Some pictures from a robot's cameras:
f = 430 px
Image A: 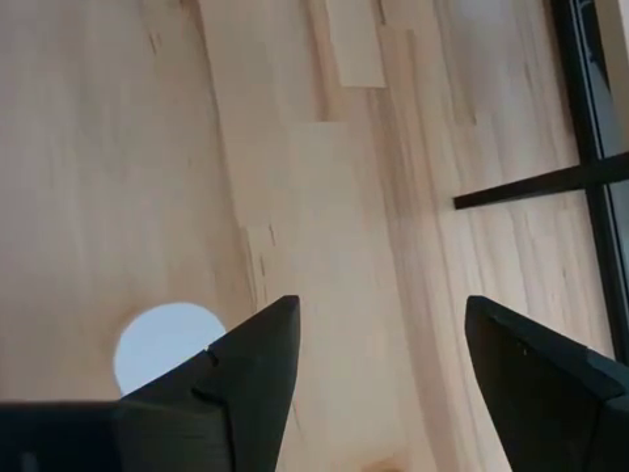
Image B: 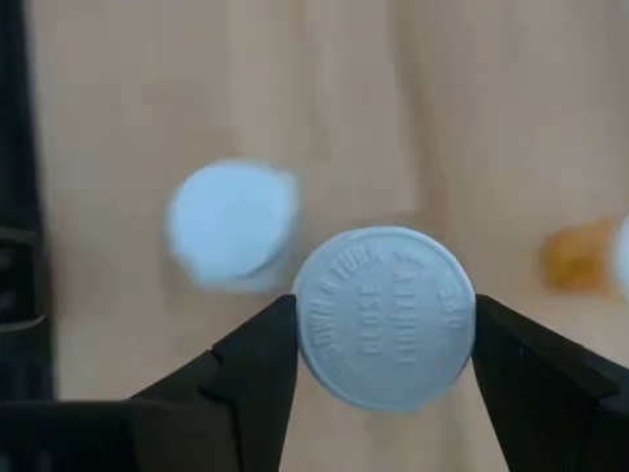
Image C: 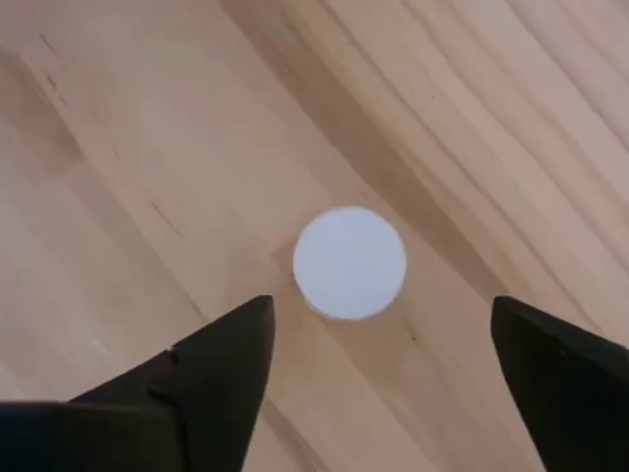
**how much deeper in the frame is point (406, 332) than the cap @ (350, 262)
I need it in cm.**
6.1 centimetres

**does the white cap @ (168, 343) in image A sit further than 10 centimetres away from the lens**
yep

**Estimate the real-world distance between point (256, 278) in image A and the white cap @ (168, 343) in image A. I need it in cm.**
9.4 centimetres

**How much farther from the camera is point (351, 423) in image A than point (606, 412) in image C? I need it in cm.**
22.7 centimetres

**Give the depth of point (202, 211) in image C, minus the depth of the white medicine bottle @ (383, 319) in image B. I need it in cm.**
14.5 centimetres

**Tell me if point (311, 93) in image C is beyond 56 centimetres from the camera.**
nope

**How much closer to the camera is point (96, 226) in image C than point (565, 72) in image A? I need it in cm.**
20.5 centimetres

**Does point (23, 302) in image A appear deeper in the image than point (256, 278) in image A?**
nope

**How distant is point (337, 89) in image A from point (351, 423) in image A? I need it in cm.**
23.7 centimetres

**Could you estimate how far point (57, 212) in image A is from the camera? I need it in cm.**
22.7 centimetres

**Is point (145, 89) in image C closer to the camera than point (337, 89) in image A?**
yep

